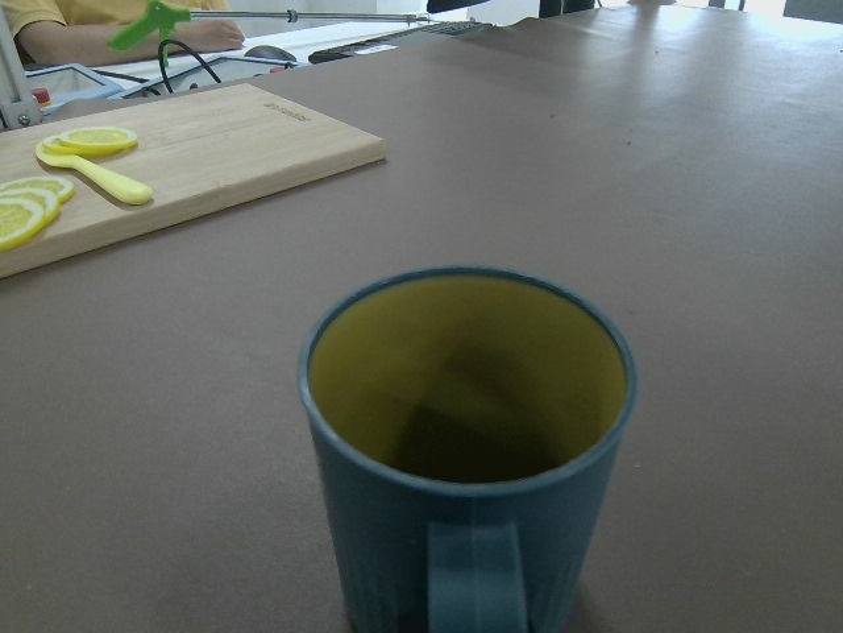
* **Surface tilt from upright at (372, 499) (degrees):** 1
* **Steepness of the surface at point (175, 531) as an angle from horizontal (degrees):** 0
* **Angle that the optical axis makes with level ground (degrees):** 35
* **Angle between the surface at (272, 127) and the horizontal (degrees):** 0
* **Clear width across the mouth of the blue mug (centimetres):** 7.4
